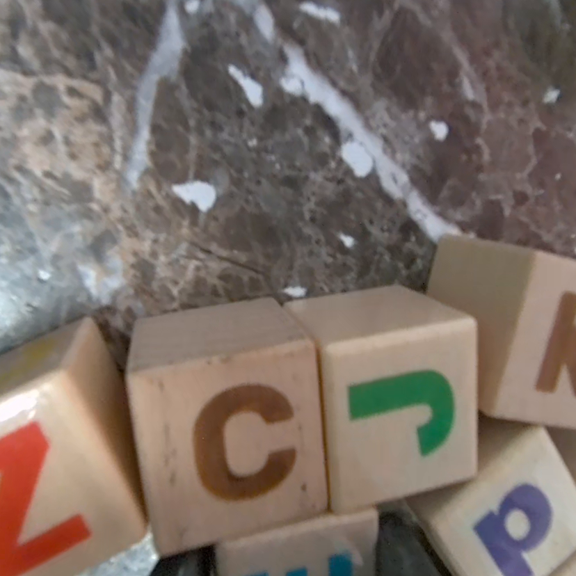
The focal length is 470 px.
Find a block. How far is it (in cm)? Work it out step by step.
Pixel: (222, 366)
Opposite edges: (136, 440), (320, 407)
Size in pixels = √((320 - 136)² + (440 - 407)²) = 187 px
Physical size ≈ 2.9 cm
Depth = focal length × physical size / size in pixels = 470 × 2.9 / 187 = 7.3 cm
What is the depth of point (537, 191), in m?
0.116
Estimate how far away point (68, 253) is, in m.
0.092
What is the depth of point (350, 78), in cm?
10.0
